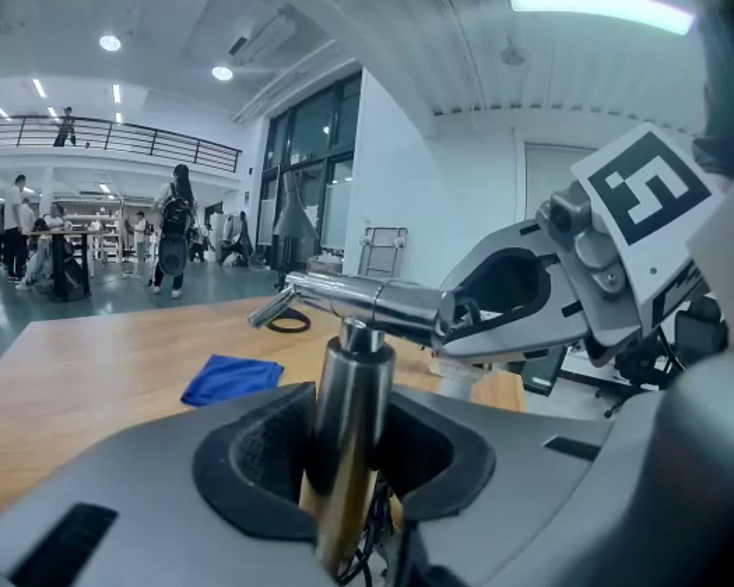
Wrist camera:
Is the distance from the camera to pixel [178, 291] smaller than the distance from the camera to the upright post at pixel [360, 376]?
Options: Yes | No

No

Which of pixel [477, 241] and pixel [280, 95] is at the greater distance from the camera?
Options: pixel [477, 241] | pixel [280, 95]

pixel [280, 95]

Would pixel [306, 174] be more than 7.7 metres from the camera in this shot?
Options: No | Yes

No

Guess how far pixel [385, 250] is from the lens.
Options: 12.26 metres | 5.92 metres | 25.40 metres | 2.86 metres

2.86 metres

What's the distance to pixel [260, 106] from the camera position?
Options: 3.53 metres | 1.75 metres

3.53 metres

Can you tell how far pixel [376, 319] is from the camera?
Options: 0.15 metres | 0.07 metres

0.07 metres

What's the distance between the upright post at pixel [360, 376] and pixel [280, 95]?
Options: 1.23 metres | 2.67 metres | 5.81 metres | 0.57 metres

5.81 metres

